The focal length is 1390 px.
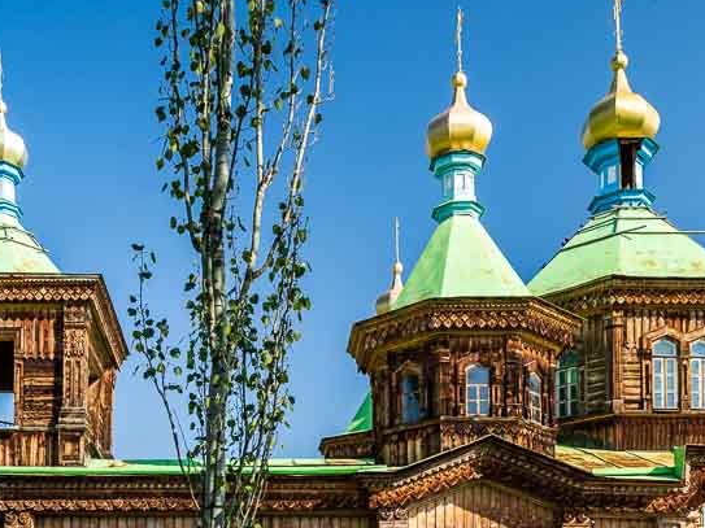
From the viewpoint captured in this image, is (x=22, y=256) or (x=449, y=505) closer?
(x=449, y=505)

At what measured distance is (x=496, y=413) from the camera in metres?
23.8

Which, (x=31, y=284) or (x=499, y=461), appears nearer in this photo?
(x=499, y=461)

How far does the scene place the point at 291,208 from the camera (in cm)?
1298

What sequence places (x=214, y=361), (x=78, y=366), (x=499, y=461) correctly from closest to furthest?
(x=214, y=361)
(x=499, y=461)
(x=78, y=366)

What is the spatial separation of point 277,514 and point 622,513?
574 cm

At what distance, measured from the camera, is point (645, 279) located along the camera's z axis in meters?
26.4

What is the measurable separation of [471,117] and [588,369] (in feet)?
19.4

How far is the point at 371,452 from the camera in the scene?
28.7 meters

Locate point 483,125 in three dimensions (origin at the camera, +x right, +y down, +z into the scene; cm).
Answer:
(273, -288, 2884)

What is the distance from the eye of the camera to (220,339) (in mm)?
12517

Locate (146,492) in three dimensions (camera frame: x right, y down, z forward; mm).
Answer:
(-3386, 3765, 23024)

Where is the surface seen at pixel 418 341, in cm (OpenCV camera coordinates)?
(117, 138, 2449)

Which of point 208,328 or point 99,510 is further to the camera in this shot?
point 99,510

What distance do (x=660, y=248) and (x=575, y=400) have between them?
3.67 meters

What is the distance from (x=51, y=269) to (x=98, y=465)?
4.46 meters

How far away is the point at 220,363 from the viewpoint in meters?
12.5

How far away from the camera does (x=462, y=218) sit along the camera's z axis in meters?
27.0

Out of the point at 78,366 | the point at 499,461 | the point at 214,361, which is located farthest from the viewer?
the point at 78,366

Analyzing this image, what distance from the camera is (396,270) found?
38607mm

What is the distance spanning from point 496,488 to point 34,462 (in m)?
9.35

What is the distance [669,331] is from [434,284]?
193 inches

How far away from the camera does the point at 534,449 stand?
23409 mm
